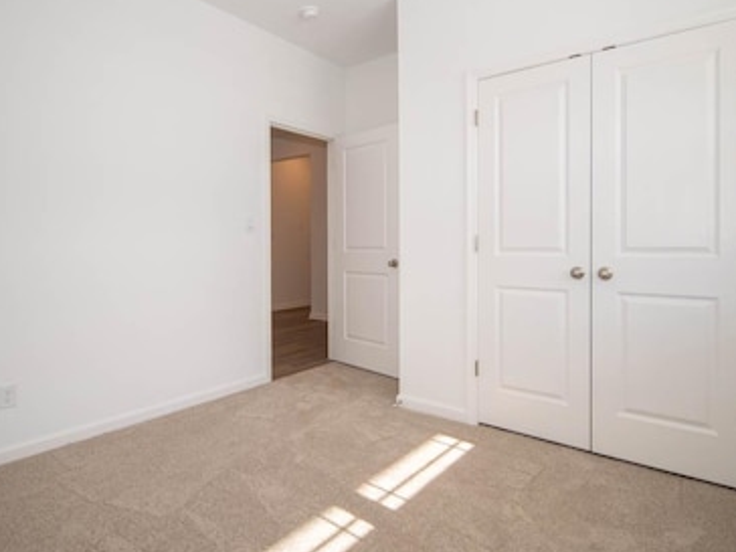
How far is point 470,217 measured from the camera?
2.72 metres

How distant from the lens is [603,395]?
242 centimetres

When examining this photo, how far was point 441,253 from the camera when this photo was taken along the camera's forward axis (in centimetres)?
288

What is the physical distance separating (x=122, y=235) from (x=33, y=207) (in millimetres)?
490

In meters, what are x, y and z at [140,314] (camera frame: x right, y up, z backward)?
(-1.44, -0.23, -2.80)

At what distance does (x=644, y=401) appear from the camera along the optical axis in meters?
2.32

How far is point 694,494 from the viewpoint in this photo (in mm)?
2110

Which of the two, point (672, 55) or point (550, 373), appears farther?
point (550, 373)

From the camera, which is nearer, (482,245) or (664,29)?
(664,29)

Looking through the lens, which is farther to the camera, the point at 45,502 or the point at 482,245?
the point at 482,245

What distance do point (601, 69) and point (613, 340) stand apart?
1.36 metres

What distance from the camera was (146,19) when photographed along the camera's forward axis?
2668mm

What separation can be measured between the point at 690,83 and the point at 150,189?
2.97 m

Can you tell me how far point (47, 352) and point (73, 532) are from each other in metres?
1.05

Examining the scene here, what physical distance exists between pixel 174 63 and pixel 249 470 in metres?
2.53

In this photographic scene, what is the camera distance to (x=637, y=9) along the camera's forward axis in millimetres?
2149

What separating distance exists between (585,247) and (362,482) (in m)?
1.60

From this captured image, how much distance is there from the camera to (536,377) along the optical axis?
8.60 ft

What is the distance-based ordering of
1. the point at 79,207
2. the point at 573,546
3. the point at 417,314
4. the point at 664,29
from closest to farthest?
the point at 573,546, the point at 664,29, the point at 79,207, the point at 417,314

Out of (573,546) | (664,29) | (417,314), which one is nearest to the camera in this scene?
(573,546)

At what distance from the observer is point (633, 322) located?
232 centimetres

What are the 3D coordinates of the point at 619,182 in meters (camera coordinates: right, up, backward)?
(1.24, 0.47, -2.27)

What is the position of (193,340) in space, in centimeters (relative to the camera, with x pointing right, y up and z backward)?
(-122, -43, -311)
